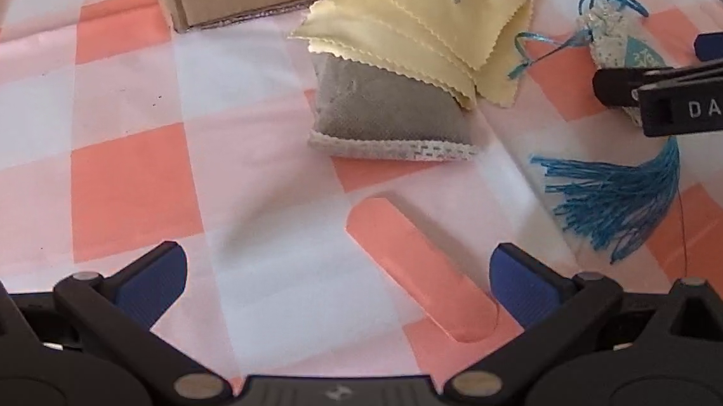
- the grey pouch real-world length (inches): 2.4
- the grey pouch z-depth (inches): 7.2
